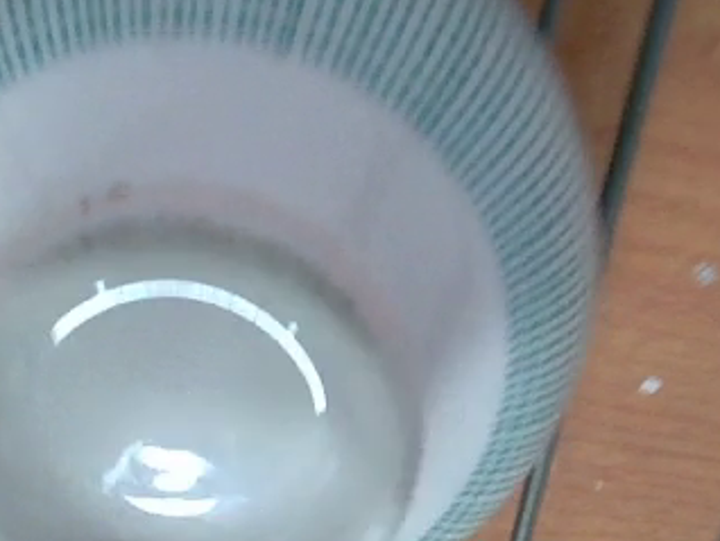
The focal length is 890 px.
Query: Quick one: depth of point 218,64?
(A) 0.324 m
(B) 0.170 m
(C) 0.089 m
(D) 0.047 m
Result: C
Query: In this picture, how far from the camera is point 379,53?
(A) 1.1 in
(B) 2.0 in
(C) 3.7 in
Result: C
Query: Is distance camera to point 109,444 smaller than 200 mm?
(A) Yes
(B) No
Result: A
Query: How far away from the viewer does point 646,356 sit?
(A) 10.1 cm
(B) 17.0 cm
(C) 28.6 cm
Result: B
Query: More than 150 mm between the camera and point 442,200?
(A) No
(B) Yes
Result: A
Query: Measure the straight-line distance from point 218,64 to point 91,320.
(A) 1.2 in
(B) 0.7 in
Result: A
